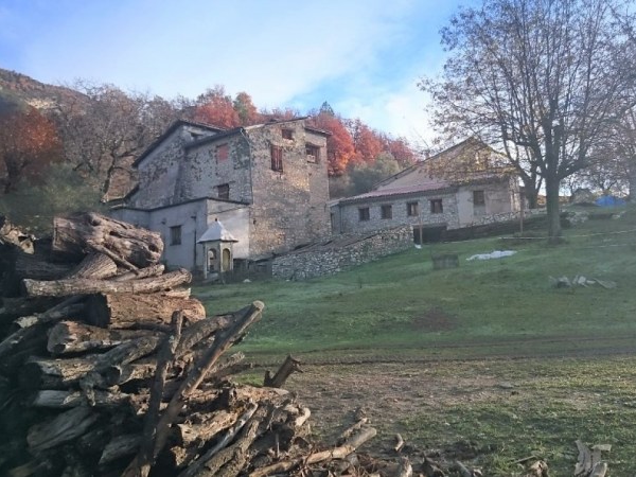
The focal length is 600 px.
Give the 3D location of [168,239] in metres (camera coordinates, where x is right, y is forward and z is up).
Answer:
(-9.09, 37.38, -0.03)

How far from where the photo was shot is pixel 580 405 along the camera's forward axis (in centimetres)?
817

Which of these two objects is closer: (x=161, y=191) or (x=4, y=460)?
(x=4, y=460)

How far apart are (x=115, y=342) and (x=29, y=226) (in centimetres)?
2648

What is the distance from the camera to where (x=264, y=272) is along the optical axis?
104 ft

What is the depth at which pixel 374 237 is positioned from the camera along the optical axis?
33.9 meters

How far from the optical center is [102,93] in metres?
55.4

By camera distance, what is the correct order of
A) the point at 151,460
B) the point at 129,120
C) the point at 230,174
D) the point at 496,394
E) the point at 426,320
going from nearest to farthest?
the point at 151,460, the point at 496,394, the point at 426,320, the point at 230,174, the point at 129,120

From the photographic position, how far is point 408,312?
1857cm

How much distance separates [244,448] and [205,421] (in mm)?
410

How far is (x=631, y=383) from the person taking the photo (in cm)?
924

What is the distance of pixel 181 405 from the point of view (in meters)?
5.19

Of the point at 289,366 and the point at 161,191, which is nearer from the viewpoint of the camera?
the point at 289,366

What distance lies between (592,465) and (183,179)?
38.5m

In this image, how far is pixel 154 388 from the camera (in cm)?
509

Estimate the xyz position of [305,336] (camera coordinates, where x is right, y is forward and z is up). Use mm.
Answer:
(-331, 16834, -2724)

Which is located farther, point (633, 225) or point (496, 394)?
point (633, 225)

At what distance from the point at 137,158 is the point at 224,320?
44.2m

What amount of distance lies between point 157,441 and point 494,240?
104ft

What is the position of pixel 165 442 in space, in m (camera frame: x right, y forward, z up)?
(-1.24, 5.02, -1.67)

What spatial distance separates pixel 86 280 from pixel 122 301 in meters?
0.53

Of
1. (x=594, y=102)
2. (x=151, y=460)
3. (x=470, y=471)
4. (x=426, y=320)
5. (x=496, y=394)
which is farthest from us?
(x=594, y=102)

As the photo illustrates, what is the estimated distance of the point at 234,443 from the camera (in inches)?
202
